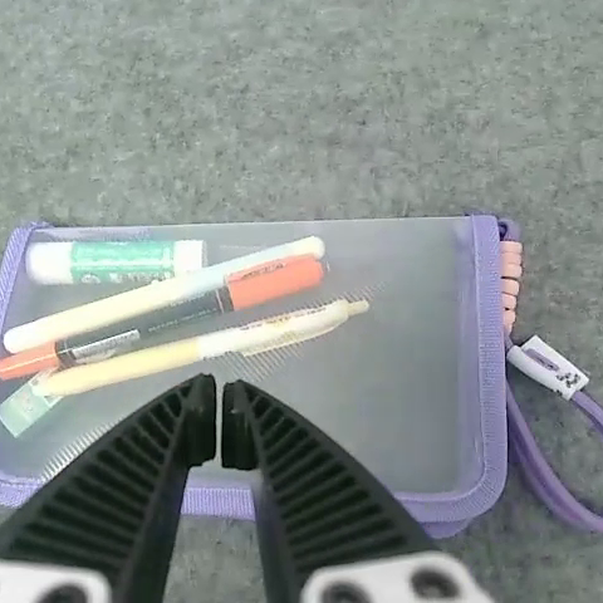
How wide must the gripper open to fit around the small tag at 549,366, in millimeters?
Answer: 16 mm or so.
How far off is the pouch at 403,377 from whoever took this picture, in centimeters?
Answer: Approximately 24.5 cm.
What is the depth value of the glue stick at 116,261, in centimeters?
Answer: About 25.3 cm from the camera.
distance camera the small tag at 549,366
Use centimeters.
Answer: The camera is 23.8 cm from the small tag at 549,366.
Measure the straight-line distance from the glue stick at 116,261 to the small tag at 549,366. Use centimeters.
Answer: 19.2 cm
